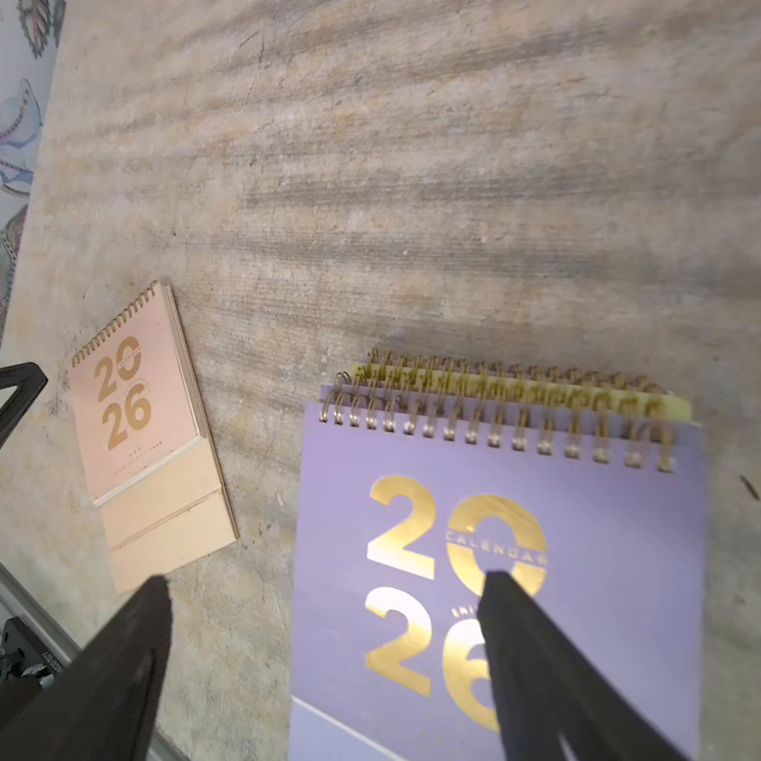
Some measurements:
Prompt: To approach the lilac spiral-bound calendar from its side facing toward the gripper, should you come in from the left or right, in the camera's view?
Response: left

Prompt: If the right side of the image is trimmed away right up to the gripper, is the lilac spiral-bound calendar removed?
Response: yes

